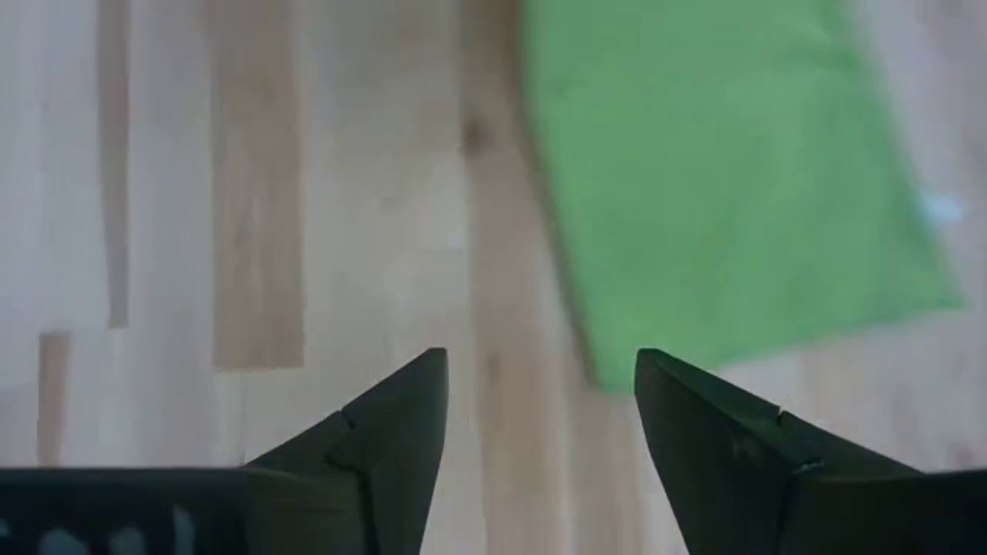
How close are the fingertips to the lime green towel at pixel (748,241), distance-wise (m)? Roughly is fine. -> 0.21
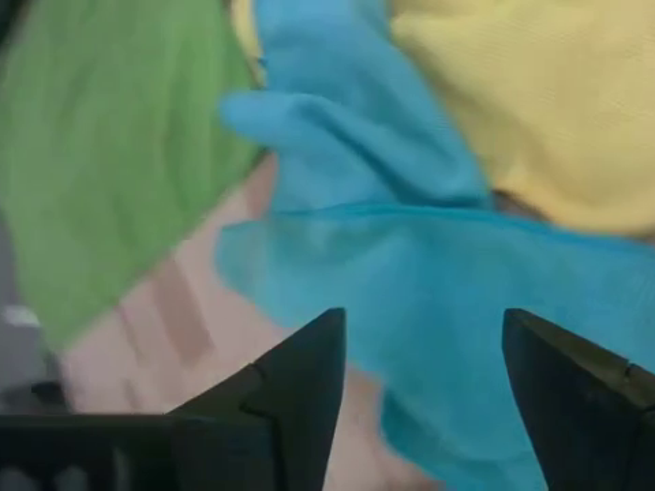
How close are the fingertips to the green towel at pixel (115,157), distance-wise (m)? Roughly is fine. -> 0.35
